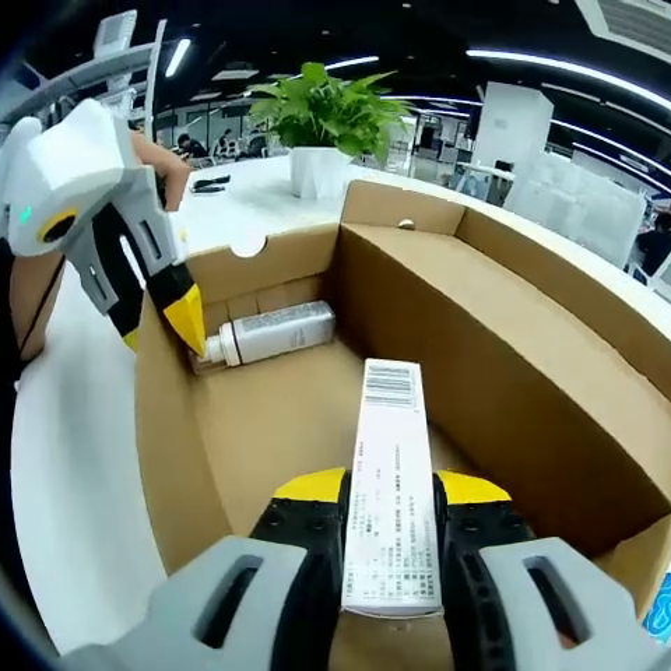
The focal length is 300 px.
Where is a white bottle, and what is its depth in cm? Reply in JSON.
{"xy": [271, 333], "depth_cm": 21.2}
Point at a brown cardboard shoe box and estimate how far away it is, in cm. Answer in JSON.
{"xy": [526, 350], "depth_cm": 13.5}
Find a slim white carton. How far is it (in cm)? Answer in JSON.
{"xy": [390, 489], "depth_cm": 8.9}
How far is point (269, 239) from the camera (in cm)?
19.6
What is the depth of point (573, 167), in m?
0.668
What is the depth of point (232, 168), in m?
1.069
